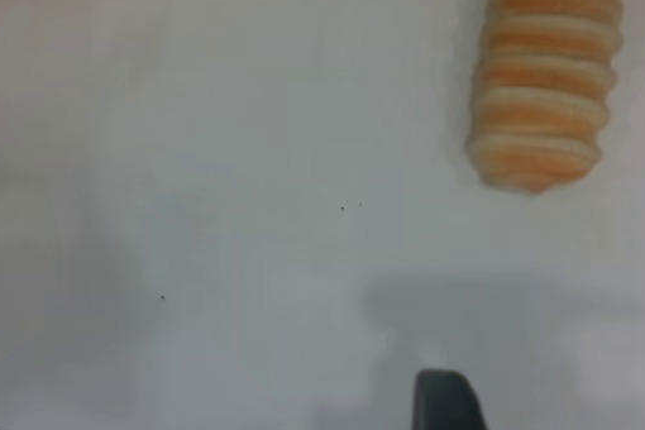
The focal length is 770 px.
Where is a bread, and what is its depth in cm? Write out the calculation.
Location: (544, 76)
Opposite edges: (482, 43), (608, 64)
Size in the image = sqrt((608 - 482)^2 + (64 - 43)^2) = 128 px
Physical size ≈ 5.7 cm
Depth = focal length * physical size / size in the image = 770 * 5.7 / 128 = 34.3 cm
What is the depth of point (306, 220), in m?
0.39
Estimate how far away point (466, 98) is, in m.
0.39
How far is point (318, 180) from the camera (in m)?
0.39
